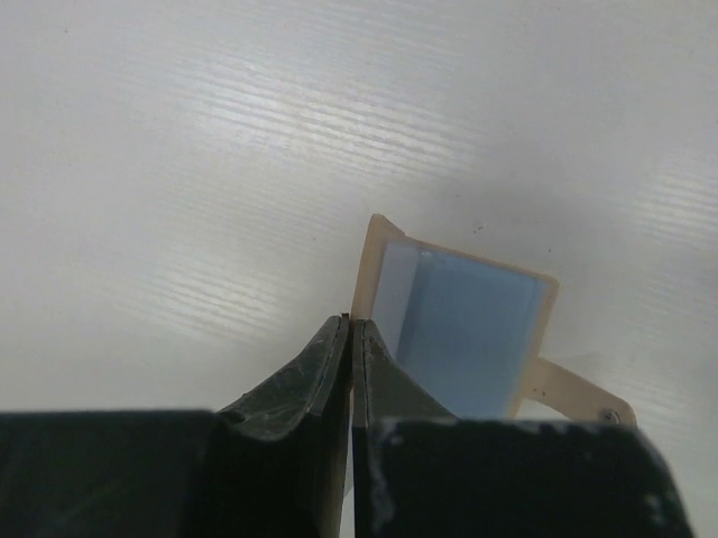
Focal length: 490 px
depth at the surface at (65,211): 24.2 cm
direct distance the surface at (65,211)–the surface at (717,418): 34.5 cm
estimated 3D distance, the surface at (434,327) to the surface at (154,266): 14.2 cm
